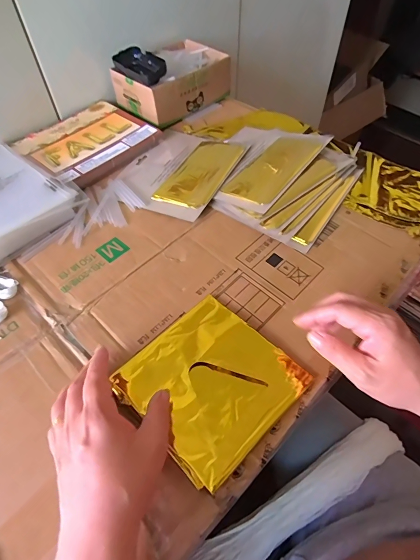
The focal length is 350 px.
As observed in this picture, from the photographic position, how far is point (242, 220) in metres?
0.460

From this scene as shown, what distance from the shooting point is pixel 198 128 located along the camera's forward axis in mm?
621

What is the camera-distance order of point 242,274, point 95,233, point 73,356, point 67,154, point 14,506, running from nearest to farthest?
point 14,506, point 73,356, point 242,274, point 95,233, point 67,154

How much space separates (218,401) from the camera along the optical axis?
1.074 ft

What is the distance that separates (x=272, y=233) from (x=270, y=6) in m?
1.172

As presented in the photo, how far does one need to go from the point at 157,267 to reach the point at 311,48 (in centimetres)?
129.8

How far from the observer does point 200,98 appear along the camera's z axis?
2.082 ft

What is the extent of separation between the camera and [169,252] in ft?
1.456

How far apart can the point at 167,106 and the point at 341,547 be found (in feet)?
2.141

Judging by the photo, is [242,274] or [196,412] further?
[242,274]

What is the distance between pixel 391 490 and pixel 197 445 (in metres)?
0.294

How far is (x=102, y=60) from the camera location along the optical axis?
33.45 inches

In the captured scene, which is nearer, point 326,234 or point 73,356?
point 73,356

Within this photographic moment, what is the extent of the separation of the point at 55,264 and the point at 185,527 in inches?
12.73

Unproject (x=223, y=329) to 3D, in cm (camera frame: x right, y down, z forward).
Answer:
(1.4, 5.3, 37.1)

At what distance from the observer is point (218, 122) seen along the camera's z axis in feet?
2.033

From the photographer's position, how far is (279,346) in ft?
1.199

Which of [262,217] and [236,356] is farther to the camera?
[262,217]

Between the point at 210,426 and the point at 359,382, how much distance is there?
0.443ft

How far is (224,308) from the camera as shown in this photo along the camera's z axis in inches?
15.36

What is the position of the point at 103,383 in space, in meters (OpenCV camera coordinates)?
(-0.088, 0.086, 0.284)

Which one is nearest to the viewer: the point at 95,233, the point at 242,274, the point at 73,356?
the point at 73,356

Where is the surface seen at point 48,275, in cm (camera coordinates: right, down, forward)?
(-20.1, -0.6, 42.8)
